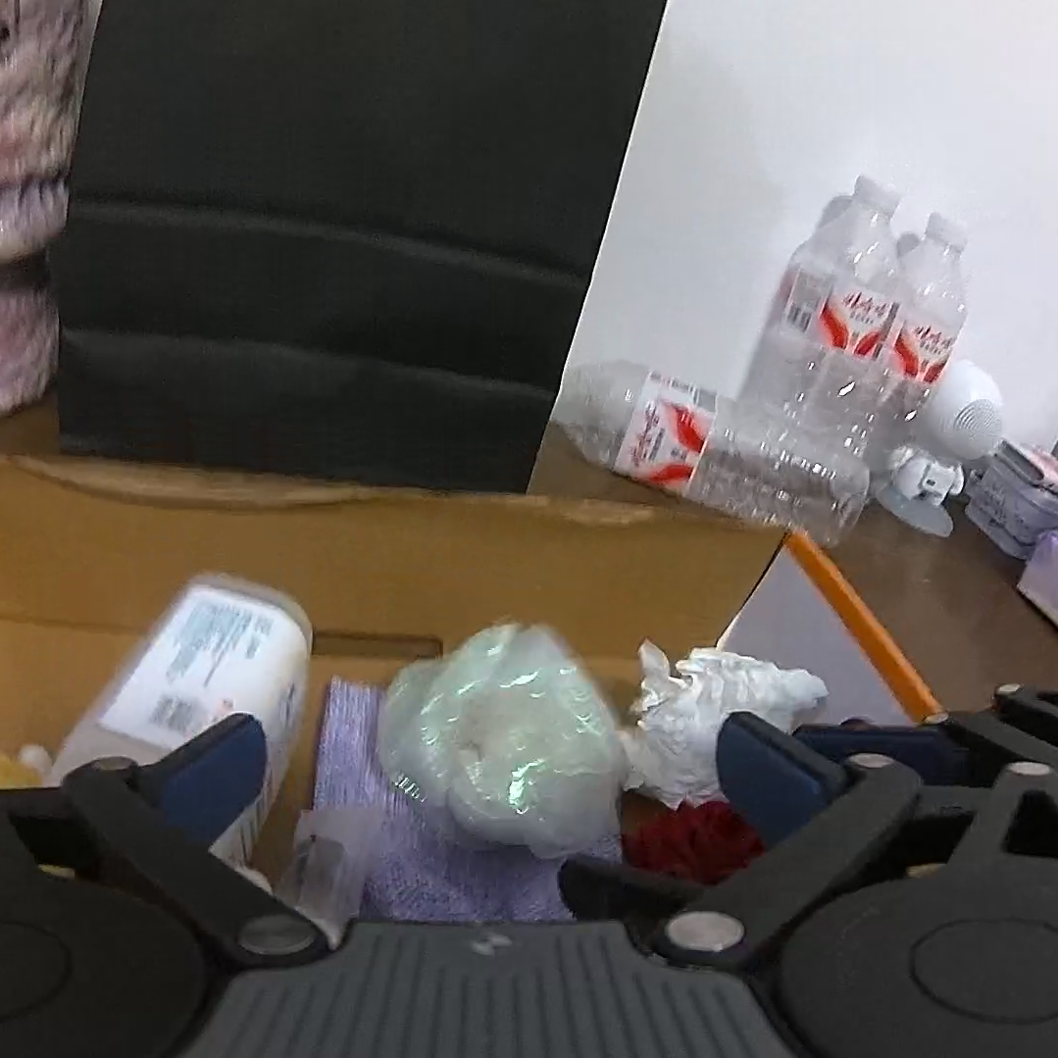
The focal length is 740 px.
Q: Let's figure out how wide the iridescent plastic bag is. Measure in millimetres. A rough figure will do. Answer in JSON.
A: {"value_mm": 60}
